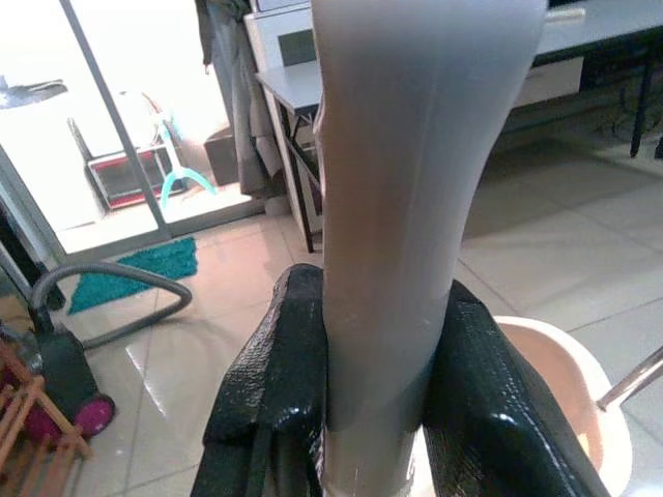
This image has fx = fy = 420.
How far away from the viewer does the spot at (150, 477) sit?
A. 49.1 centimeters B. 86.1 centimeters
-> B.
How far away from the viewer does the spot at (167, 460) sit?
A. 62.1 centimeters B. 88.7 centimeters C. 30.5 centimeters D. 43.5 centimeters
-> B.
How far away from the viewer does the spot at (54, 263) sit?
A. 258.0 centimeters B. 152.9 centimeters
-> B.
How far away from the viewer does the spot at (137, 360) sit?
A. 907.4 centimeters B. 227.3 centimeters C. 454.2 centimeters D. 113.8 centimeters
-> D.
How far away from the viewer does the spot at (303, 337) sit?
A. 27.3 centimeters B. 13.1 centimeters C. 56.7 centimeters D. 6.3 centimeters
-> D.
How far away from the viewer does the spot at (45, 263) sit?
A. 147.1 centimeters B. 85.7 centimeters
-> A.
